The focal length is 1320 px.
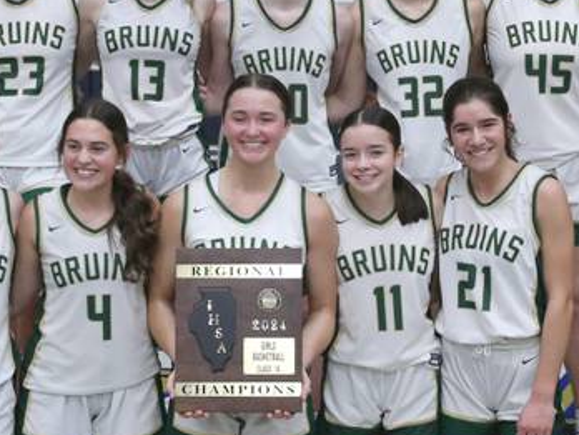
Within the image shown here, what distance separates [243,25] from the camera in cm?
412

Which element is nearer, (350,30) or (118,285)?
(118,285)

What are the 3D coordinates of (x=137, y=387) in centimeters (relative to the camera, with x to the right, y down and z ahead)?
(-41, 46, 358)

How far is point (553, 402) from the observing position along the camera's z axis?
355cm

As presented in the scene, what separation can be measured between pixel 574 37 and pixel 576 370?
103 cm

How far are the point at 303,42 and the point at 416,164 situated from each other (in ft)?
1.69

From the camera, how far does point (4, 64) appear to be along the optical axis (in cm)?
402

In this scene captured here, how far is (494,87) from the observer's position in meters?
3.57

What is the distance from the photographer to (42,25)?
402 centimetres

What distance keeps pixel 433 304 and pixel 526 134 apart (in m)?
0.67

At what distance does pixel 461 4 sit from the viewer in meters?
4.14

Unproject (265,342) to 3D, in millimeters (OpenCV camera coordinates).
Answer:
(-63, 322, 3430)

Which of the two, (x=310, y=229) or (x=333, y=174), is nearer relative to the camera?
(x=310, y=229)

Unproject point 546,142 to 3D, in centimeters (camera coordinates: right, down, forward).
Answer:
(79, -23, 405)

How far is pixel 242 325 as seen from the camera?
3.43 metres

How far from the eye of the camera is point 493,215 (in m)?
3.65

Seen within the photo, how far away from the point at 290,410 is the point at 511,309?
690mm

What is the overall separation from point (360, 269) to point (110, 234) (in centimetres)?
69

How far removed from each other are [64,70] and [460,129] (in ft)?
4.25

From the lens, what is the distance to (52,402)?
354 cm
